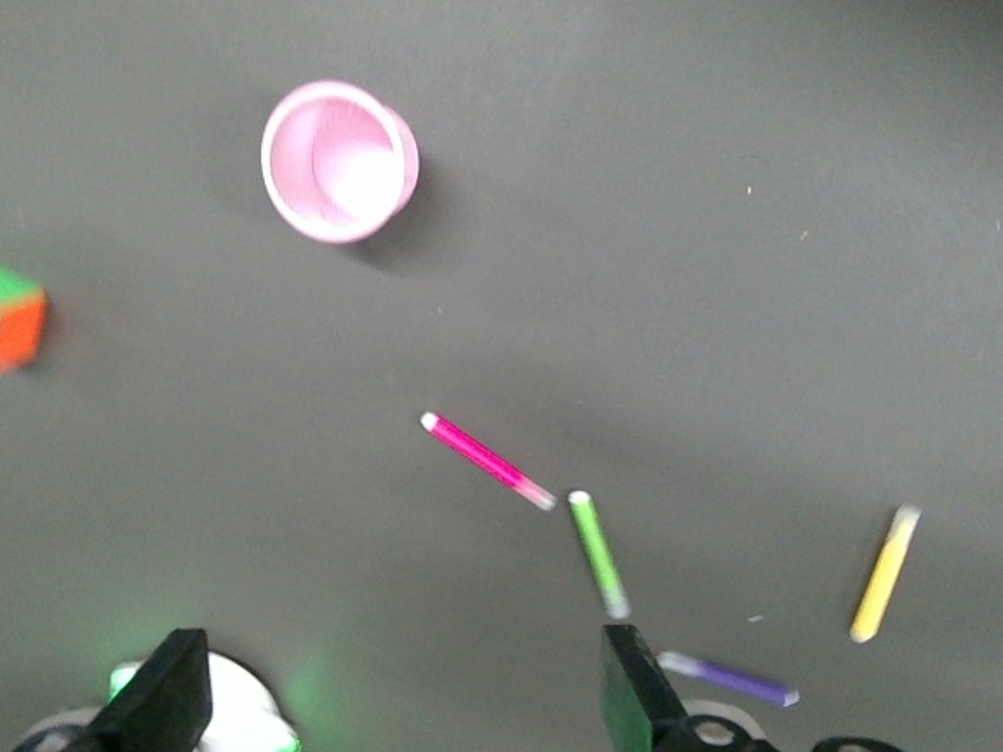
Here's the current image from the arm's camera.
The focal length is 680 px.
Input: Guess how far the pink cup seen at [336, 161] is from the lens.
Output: About 50.4 centimeters.
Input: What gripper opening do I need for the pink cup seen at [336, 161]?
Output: About 9.5 centimeters.
